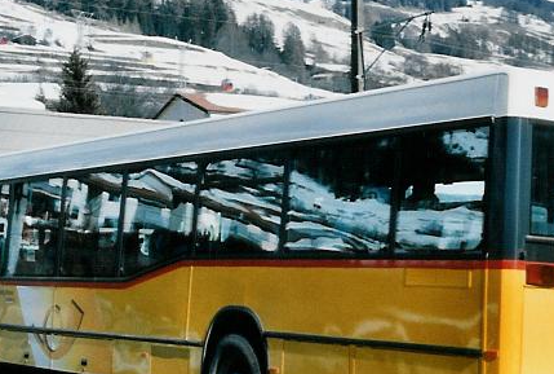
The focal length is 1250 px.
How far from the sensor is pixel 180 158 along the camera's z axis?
40.5ft

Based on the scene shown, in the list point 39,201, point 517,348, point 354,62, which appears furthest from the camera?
point 354,62

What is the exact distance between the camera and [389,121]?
984 cm

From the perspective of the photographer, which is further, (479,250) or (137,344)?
(137,344)

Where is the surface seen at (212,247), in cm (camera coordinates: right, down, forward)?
(-60, 56, 1165)

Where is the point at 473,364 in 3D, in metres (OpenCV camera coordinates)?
(1.38, 1.24, 8.79)

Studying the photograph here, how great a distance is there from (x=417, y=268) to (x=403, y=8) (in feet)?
138

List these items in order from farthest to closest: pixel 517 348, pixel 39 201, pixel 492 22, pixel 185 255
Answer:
pixel 492 22, pixel 39 201, pixel 185 255, pixel 517 348

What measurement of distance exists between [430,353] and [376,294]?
2.48ft

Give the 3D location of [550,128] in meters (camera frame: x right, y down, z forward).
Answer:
(1.98, -0.42, 9.05)

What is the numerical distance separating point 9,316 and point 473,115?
8.28 meters

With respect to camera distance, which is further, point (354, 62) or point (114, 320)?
point (354, 62)

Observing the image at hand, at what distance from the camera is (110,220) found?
44.0ft

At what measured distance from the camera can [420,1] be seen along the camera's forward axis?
134 feet

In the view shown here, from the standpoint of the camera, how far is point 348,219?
10.1 meters

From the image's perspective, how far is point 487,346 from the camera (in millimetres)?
8694

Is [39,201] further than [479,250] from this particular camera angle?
Yes

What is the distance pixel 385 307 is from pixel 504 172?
4.93ft

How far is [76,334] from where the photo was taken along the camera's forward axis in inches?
547

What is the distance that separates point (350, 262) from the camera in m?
9.99

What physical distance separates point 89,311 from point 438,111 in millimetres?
5716

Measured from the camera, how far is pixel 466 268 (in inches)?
351

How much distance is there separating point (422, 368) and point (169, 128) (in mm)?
4444
